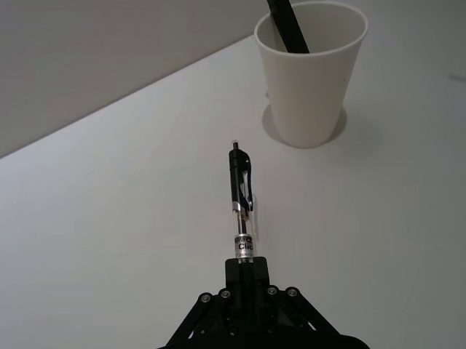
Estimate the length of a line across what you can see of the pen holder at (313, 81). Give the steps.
Real span ≈ 7.8 cm
Opposite edges: (261, 56), (347, 84)
Span in pixels = √((347 - 261)² + (84 - 56)²) = 90 px
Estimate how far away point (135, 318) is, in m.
0.21
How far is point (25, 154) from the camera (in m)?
0.34
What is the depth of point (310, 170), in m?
0.28
